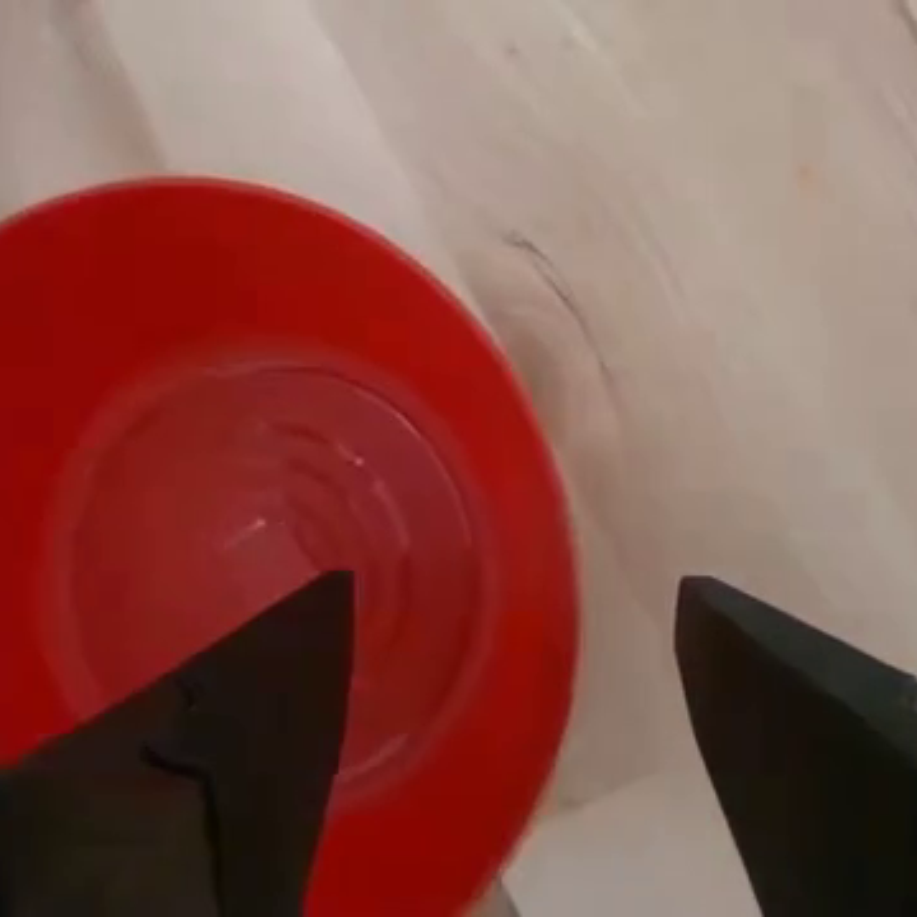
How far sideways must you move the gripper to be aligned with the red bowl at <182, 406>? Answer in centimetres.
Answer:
6.0cm left
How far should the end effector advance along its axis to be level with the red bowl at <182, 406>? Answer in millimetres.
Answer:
about 48mm
